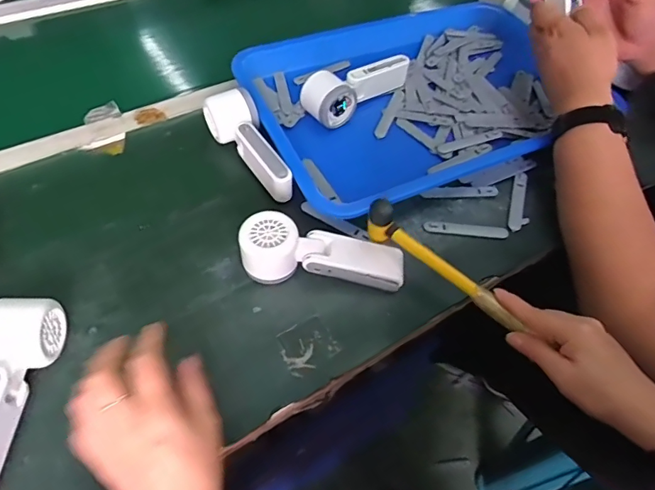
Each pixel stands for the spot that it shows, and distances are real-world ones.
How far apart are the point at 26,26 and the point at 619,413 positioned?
41.23 inches

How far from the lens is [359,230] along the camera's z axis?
0.53 metres

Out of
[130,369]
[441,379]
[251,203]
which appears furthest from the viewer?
[441,379]

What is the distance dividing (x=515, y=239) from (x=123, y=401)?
42.7cm

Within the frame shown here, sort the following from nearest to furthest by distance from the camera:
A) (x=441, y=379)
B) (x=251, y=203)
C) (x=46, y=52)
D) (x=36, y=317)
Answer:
(x=36, y=317) < (x=251, y=203) < (x=46, y=52) < (x=441, y=379)

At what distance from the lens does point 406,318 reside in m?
0.47

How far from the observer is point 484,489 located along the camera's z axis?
1044 mm

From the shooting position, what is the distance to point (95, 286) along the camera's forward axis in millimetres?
475

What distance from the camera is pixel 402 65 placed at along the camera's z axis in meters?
0.65

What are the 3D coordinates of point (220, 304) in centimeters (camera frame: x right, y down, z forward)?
(-10.5, 5.9, 46.8)

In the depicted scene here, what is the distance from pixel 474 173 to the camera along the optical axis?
582mm

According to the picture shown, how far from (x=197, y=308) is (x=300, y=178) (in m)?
0.18

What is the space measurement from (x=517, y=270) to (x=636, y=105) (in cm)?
38.1

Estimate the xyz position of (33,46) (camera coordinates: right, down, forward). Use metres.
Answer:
(-0.540, -0.366, 0.867)

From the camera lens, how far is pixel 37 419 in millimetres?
395

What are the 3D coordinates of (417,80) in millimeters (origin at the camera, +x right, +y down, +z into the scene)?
(132, -243, 681)

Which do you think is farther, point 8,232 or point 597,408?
point 8,232

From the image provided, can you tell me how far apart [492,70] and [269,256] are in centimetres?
49.2

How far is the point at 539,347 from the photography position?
400mm

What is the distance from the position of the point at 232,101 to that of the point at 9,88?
1.875 feet

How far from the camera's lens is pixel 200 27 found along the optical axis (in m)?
1.66

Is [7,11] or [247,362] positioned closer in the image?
[247,362]
